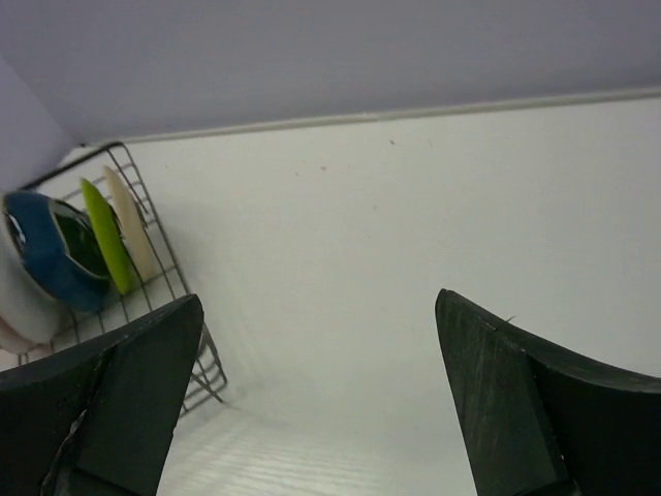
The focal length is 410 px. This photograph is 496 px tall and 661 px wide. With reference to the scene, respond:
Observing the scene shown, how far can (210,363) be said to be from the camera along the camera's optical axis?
0.434 meters

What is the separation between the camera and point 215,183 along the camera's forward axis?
0.640 meters

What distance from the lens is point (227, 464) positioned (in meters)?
0.367

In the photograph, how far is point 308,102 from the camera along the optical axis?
2.277 ft

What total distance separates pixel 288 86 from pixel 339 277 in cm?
37.2

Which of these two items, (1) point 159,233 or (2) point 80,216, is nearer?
(2) point 80,216

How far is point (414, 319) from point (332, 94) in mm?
425

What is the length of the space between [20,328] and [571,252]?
22.56 inches

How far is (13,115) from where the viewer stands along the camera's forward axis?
73.6cm

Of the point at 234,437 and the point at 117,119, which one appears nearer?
the point at 234,437

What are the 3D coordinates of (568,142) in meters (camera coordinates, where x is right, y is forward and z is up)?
(0.312, 0.534, 0.144)

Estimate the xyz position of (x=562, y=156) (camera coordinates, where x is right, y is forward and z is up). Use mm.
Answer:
(295, 520, 121)

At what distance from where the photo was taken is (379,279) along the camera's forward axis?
461 mm

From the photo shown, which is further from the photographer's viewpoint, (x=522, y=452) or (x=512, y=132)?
(x=512, y=132)

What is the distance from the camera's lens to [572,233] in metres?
0.443

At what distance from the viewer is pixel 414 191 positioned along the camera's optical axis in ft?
1.760

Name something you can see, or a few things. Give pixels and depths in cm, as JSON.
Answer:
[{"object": "beige plate", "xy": [132, 233], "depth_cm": 44.8}, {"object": "blue plate", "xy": [52, 253], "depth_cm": 41.7}, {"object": "lime plate", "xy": [106, 238], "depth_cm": 43.5}]

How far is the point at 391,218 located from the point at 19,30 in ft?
2.268
